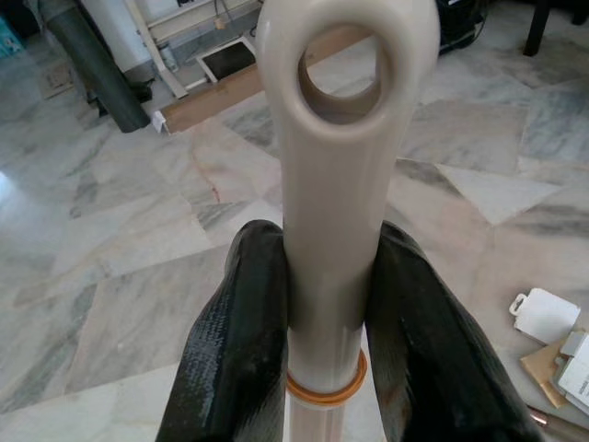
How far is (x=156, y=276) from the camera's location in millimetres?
1010

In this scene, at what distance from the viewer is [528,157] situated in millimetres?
1003

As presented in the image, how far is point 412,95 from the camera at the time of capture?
6.0 cm

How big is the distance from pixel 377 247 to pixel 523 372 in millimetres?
761

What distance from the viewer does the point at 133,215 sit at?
119.7 centimetres

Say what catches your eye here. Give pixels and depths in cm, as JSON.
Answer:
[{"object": "cream broom handle", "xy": [342, 157], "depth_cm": 6.1}]

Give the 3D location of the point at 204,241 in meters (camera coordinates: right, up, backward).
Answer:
(-0.261, -0.059, -1.055)

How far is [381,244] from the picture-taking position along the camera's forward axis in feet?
0.273

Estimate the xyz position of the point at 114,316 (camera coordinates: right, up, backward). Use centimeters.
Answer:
(-46.7, -24.4, -95.6)

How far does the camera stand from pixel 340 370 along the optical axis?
0.327 feet

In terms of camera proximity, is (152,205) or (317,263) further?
(152,205)

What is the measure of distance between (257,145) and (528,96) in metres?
0.876

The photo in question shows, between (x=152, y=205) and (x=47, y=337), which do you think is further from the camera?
(x=152, y=205)

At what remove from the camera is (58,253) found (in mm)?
1152

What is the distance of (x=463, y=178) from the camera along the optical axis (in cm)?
100.5

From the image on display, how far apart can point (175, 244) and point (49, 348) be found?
394 mm

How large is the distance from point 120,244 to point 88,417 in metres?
0.480

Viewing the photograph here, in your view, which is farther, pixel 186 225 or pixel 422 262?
pixel 186 225
